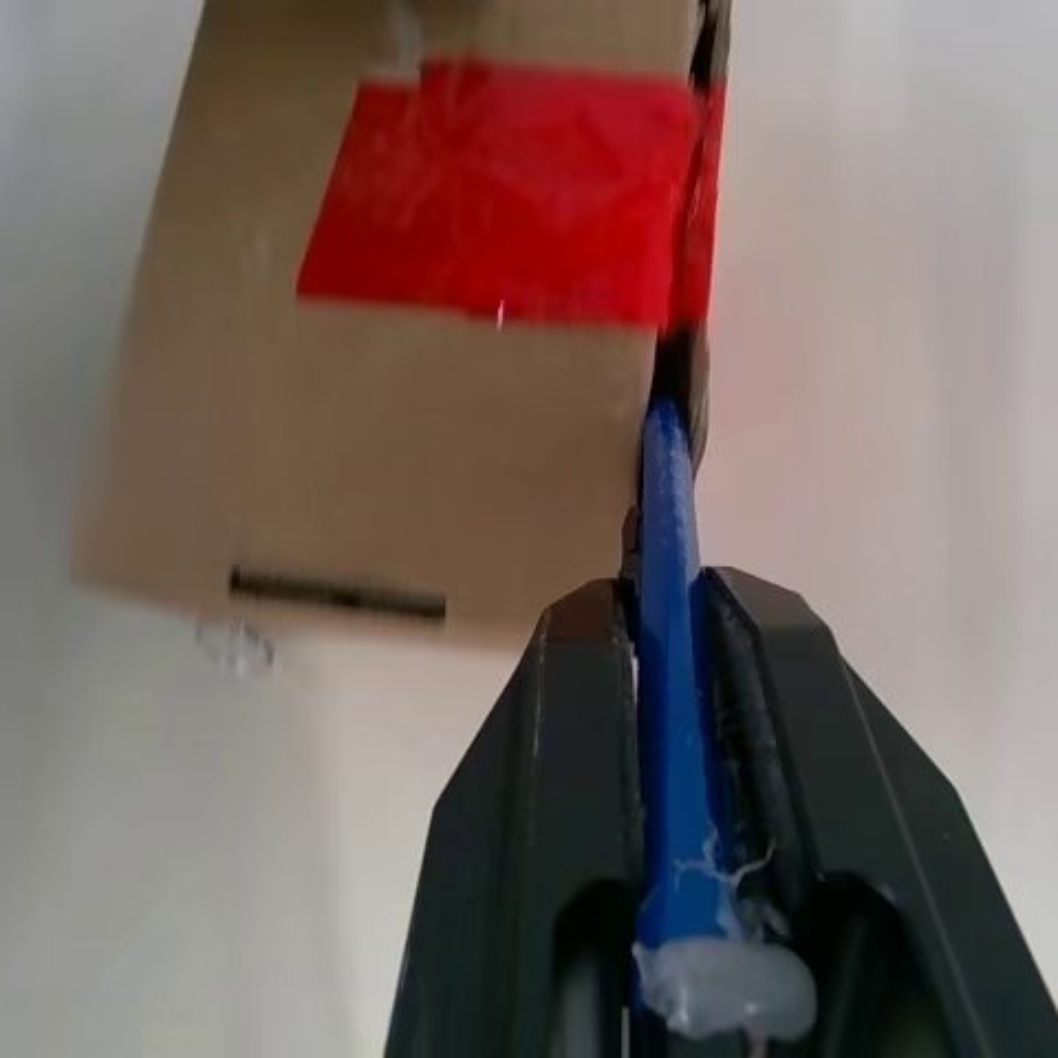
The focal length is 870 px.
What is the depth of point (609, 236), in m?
0.130
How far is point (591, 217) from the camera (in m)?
0.131
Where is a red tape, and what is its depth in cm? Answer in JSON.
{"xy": [549, 199], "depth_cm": 13.2}
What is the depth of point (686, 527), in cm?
9.5
